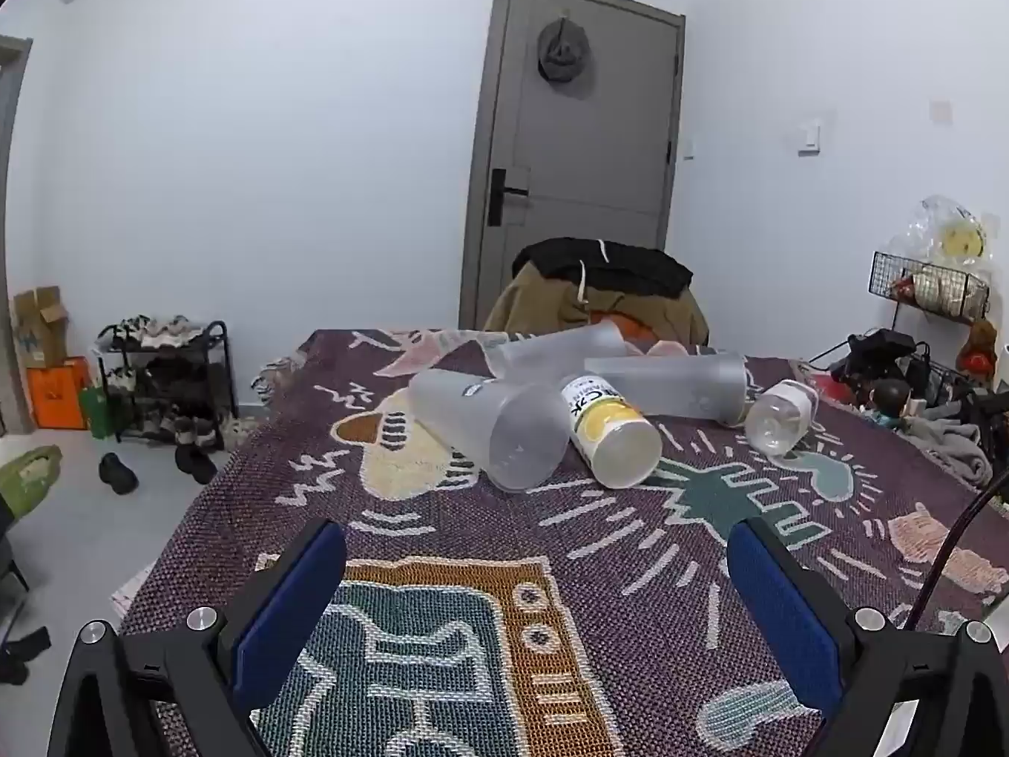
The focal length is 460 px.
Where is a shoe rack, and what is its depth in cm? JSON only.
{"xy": [165, 382], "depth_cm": 140.0}
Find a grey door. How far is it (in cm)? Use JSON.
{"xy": [573, 145], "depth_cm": 167.9}
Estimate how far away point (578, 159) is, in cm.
170.9
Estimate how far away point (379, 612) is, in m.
0.22
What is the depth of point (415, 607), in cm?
22.5
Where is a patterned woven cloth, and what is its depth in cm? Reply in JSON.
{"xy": [455, 539], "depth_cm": 28.4}
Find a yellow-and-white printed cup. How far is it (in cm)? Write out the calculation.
Location: (611, 430)
Opposite edges: (581, 455), (631, 406)
Size in pixels = √((631 - 581)² + (455 - 406)²) = 70 px
True size ≈ 5.6 cm
Distance from the camera = focal length · true size / size in pixels = 460 · 5.6 / 70 = 36.8 cm
